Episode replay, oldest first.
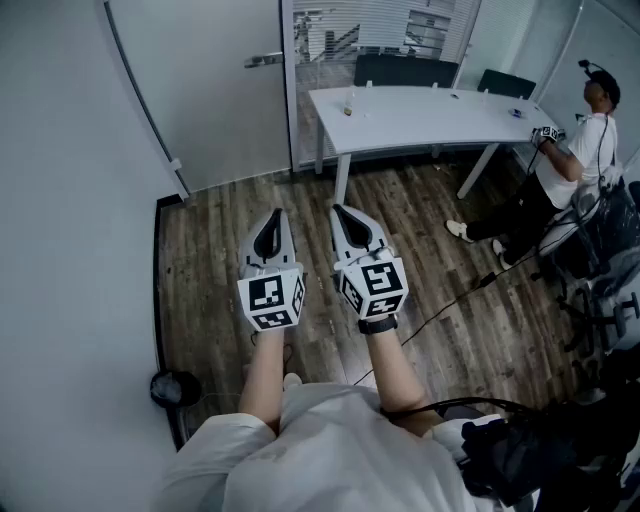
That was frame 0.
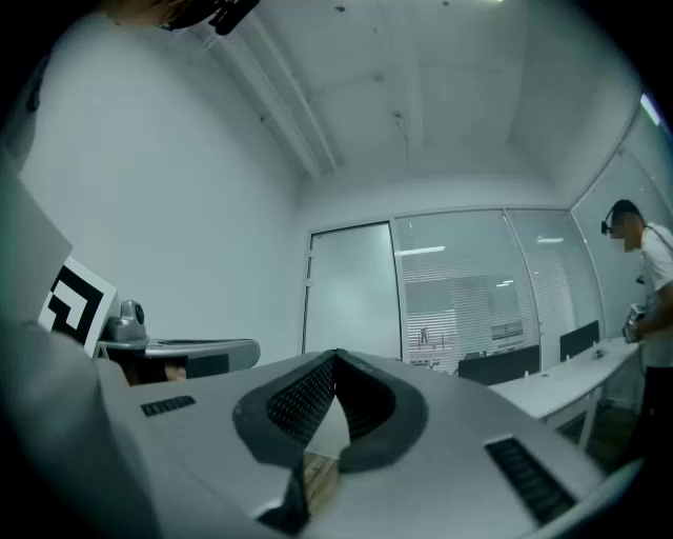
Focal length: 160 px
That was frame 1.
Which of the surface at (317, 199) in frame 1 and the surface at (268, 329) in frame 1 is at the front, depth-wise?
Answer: the surface at (268, 329) in frame 1
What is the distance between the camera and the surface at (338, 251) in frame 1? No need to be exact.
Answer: ~1.6 m
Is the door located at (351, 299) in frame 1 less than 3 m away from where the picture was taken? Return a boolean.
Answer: true
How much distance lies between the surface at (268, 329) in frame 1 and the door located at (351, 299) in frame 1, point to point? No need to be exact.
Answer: ~0.8 m
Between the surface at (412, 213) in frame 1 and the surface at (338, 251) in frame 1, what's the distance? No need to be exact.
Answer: ~0.8 m
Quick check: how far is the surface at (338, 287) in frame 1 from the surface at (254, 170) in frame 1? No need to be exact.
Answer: ~1.5 m
